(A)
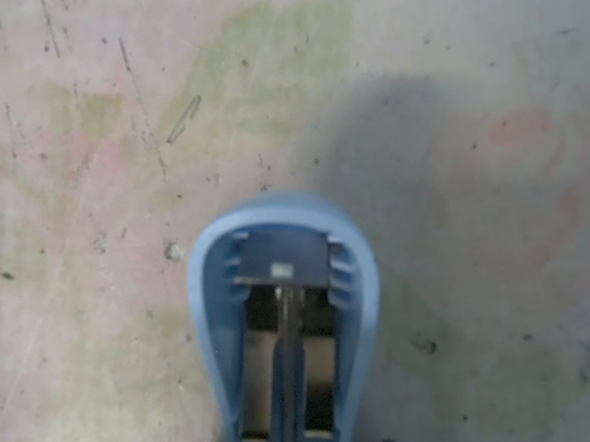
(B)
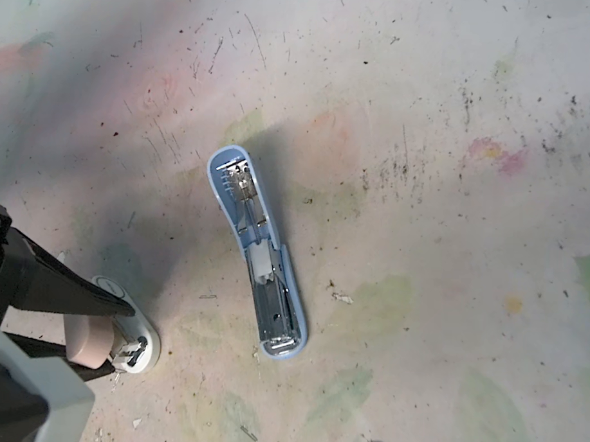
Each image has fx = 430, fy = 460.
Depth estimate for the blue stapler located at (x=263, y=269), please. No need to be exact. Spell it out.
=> two hundred forty-two millimetres
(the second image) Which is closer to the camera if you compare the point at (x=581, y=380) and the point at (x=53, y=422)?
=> the point at (x=53, y=422)
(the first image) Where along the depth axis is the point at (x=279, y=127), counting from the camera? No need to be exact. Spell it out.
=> one hundred millimetres
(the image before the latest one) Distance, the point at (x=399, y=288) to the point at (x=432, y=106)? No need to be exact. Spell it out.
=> thirty-nine millimetres
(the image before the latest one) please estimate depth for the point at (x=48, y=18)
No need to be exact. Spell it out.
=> one hundred three millimetres
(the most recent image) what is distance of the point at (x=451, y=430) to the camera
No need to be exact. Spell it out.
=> two hundred one millimetres
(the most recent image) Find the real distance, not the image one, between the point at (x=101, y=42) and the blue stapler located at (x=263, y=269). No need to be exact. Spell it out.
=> two hundred seventy-one millimetres
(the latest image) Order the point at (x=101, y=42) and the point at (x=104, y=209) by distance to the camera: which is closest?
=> the point at (x=104, y=209)
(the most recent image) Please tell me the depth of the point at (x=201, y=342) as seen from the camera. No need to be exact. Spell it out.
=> two hundred sixty-four millimetres
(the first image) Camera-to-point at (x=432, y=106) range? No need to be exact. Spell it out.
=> ninety-seven millimetres
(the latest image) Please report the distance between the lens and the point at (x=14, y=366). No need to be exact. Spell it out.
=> one hundred thirty-eight millimetres
